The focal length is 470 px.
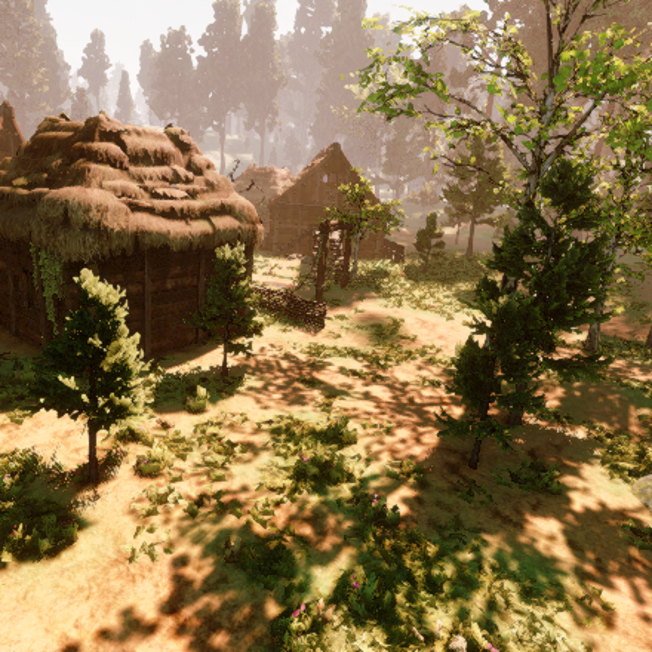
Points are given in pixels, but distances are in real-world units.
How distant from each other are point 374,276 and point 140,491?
19901 mm

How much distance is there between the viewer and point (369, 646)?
5886 mm

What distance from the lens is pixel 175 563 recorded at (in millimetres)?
6752

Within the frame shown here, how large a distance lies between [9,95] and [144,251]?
87.3 metres

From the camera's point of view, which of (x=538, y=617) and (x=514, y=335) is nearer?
(x=538, y=617)

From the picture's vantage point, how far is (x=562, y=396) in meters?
13.9

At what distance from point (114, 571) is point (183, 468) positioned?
248cm

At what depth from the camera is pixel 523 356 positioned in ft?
29.8

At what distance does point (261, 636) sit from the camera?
5869mm

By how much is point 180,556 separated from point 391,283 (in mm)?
19500

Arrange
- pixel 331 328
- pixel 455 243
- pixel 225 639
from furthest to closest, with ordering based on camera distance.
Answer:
pixel 455 243, pixel 331 328, pixel 225 639

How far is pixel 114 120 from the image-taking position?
41.2ft

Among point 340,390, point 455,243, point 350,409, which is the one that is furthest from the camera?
point 455,243

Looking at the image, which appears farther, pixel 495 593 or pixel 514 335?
pixel 514 335

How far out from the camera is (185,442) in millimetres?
9658

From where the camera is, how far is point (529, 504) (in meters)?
9.09

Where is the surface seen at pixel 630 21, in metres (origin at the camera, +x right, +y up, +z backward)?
(23.62, 23.84, -38.16)

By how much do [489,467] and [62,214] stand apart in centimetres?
1107

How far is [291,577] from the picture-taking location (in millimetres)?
6780

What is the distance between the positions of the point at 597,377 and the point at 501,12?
59.2 meters

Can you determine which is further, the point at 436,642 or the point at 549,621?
the point at 549,621

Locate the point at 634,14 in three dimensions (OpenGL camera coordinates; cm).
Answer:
(2403, 2448, -3827)

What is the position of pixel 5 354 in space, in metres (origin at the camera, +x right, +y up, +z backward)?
(-9.07, -0.80, -12.80)
